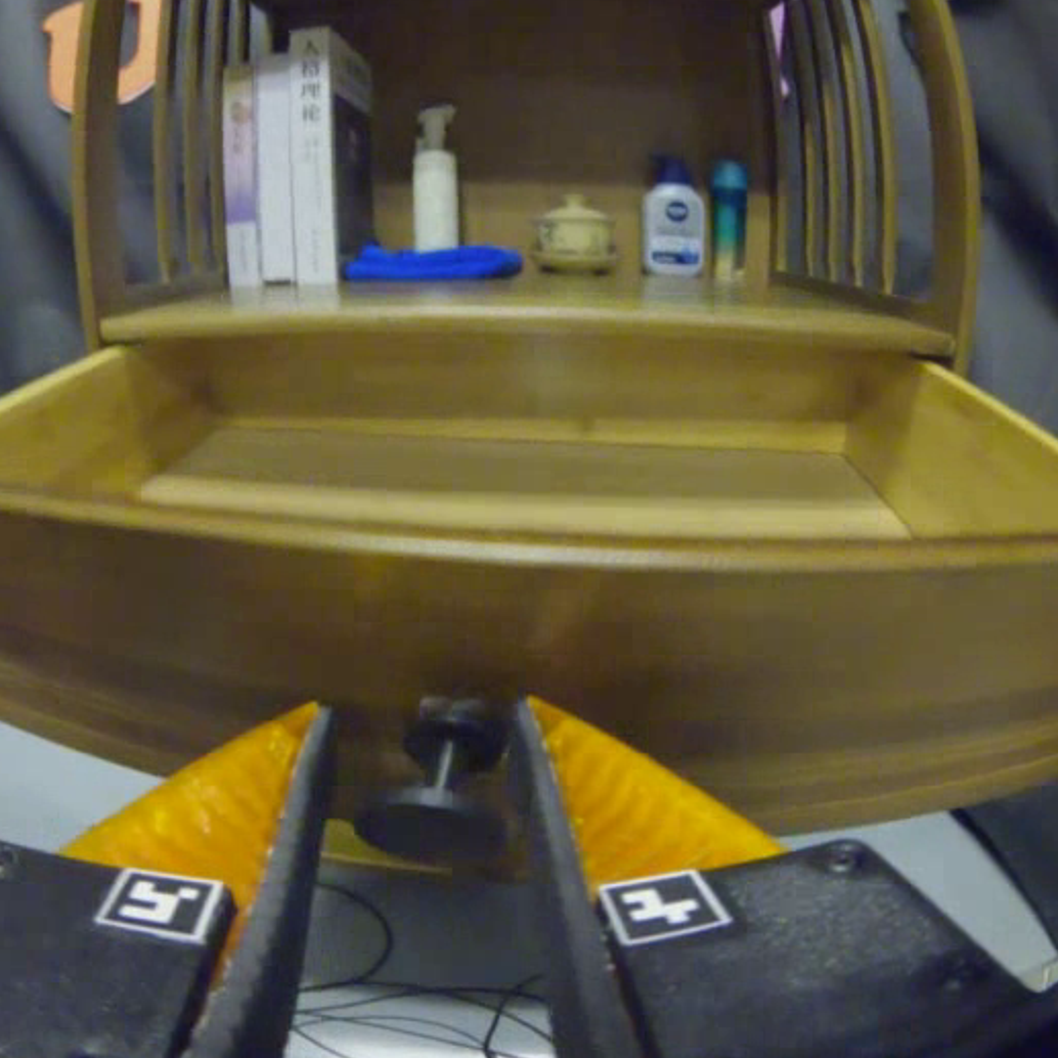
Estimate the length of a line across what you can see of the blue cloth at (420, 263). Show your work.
Actual span ≈ 14.8 cm
Edges: (349, 262), (520, 265)
Apparent span = sqrt((520 - 349)^2 + (265 - 262)^2) = 171 px
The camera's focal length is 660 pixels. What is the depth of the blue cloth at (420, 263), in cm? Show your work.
Depth = focal length * actual span / apparent span = 660 * 14.8 / 171 = 57.1 cm
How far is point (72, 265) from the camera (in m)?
0.93
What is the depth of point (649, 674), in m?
0.14
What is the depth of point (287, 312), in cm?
36.9
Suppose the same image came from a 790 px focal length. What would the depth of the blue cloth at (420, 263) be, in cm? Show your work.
Depth = focal length * actual span / apparent span = 790 * 14.8 / 171 = 68.4 cm
